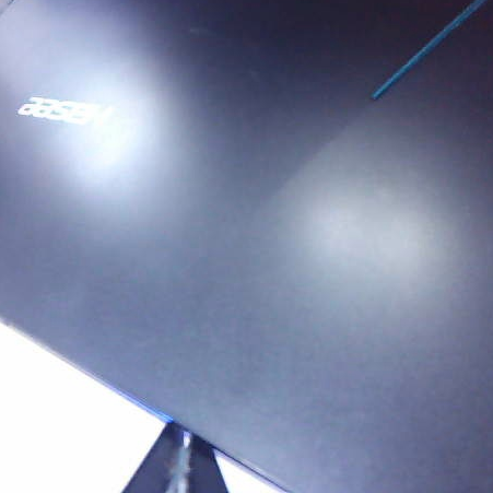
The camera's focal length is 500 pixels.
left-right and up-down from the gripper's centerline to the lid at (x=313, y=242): right 2.7 centimetres; up 2.1 centimetres
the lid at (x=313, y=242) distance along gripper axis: 3.1 centimetres
